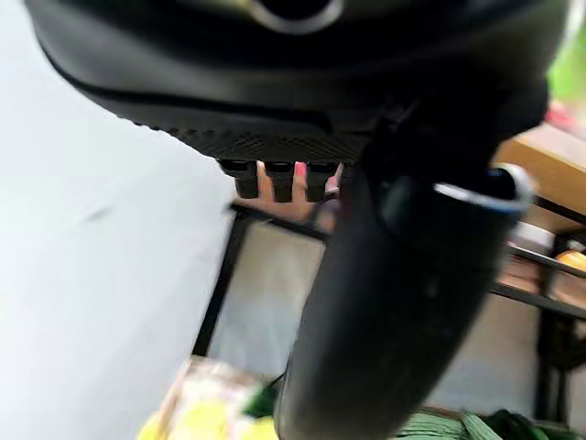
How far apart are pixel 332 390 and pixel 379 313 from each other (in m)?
0.033

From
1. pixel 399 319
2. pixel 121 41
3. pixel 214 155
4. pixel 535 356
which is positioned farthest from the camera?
pixel 535 356

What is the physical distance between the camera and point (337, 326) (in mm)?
72

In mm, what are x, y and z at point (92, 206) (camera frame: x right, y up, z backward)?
(-544, 61, -708)

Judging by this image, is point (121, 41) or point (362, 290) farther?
point (362, 290)

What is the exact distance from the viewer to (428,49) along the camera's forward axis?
0.129 feet

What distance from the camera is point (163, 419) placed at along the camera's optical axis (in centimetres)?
43.0

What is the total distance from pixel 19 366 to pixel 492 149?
3.083 feet

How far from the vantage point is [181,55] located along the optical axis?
39 millimetres

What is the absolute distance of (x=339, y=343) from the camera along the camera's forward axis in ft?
0.239

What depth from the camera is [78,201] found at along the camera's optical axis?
0.703 m

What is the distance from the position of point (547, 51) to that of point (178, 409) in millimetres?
590

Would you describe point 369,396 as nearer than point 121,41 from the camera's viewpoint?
No

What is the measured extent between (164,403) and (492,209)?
0.580 metres

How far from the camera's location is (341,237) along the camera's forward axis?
6.7cm

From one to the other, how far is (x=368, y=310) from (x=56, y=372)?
86.8cm

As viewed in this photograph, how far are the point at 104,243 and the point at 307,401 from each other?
791 mm

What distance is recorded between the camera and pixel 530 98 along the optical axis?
47 millimetres

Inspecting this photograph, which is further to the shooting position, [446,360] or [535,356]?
[535,356]

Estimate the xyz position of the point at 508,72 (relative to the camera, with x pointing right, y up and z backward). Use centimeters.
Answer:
(3.1, 2.4, -4.3)

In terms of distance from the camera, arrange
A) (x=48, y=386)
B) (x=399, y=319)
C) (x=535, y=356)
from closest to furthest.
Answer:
1. (x=399, y=319)
2. (x=48, y=386)
3. (x=535, y=356)

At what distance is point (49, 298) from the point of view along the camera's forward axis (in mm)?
652

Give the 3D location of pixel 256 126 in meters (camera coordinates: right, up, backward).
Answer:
(-0.011, 0.023, -0.063)
